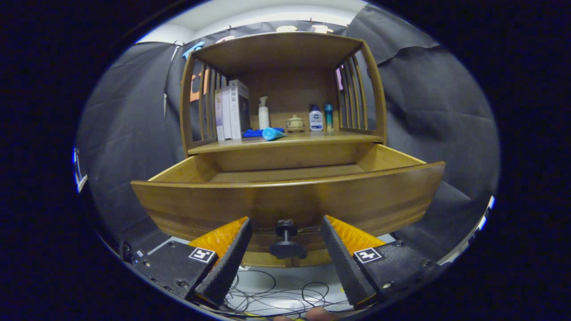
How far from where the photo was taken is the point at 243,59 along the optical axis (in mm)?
390

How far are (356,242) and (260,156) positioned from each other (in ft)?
1.325

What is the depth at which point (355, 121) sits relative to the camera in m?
0.487

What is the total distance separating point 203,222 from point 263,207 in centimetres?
9.0

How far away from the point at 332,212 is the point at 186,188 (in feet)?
0.539

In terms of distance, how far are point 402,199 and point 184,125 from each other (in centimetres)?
50.4

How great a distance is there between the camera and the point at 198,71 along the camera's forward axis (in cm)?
72.1

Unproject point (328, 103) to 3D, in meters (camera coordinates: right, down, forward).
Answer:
(0.182, -0.319, 0.611)

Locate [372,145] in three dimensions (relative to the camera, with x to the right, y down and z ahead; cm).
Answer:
(22.6, -5.3, 34.4)

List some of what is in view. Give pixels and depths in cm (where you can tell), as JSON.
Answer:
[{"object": "drawer", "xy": [286, 196], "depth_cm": 13.3}, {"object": "slim teal bottle", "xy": [328, 117], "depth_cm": 61.0}, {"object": "white pump bottle", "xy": [263, 113], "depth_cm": 57.7}, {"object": "small lidded ceramic pot", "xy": [294, 123], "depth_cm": 56.9}, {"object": "wooden cabinet", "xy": [280, 53]}, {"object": "light-blue tube", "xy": [272, 133], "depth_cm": 34.1}]

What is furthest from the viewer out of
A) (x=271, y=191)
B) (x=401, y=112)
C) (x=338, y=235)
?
(x=401, y=112)

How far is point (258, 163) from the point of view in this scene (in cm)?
45.9

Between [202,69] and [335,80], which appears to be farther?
[335,80]

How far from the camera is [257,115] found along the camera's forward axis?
0.622m

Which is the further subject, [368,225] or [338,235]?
[368,225]

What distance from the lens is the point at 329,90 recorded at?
59.1cm

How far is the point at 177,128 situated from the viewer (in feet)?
2.694

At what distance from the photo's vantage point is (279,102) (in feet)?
1.997
